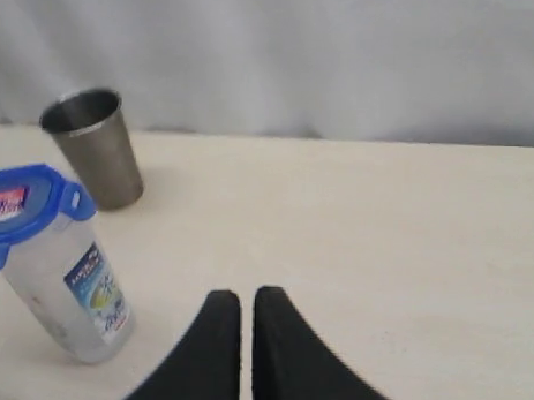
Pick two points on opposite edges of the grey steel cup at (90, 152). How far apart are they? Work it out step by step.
True size: about 13.6 cm
Edge pixels: (75, 93), (106, 209)
Size in the image = sqrt((106 - 75)^2 + (209 - 93)^2) = 120 px
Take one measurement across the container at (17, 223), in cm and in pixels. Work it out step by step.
True size: about 9.2 cm
Edge pixels: (19, 297), (90, 198)
Size in the image = sqrt((90 - 19)^2 + (297 - 198)^2) = 122 px
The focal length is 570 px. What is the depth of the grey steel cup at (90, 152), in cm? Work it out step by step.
Depth = focal length * true size / size in the image = 570 * 13.6 / 120 = 64.6 cm
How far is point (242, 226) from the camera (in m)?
0.59
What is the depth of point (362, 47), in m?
0.59
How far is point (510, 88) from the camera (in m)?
0.57
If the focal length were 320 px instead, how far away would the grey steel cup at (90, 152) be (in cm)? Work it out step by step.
Depth = focal length * true size / size in the image = 320 * 13.6 / 120 = 36.3 cm
